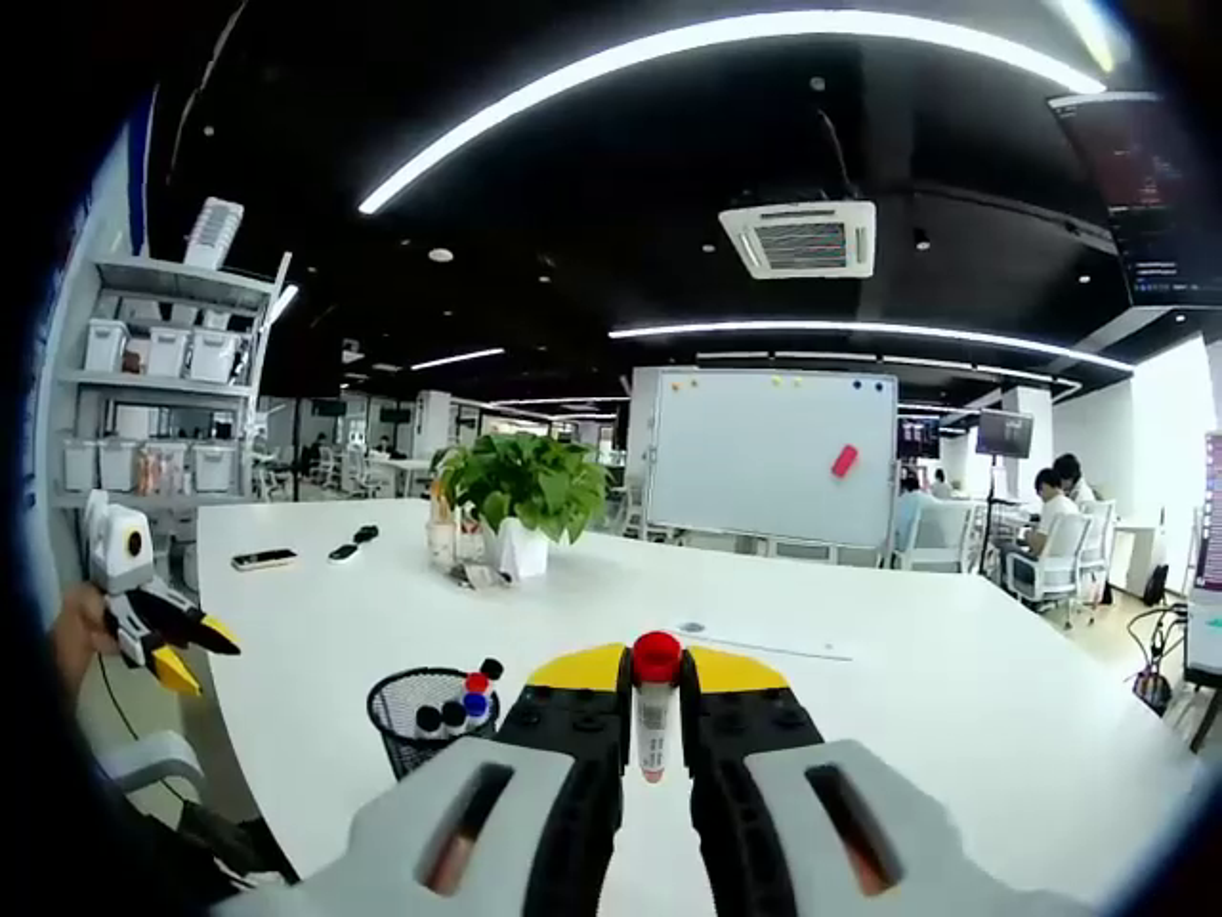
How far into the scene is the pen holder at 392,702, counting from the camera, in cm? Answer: 19.9 cm.
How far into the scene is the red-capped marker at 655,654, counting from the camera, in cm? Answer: 10.5 cm.
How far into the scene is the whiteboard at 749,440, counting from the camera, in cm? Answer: 138.8 cm.
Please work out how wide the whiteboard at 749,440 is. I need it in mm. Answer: 574 mm.
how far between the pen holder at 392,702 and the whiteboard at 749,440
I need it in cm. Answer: 133.5 cm.
